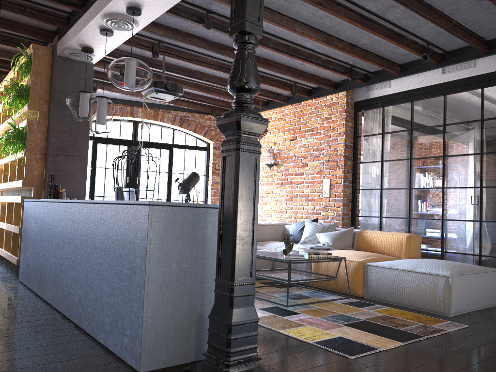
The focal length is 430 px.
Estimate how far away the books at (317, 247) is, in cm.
414.3
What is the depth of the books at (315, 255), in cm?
413.5
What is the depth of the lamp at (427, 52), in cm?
463.4
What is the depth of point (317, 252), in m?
4.125
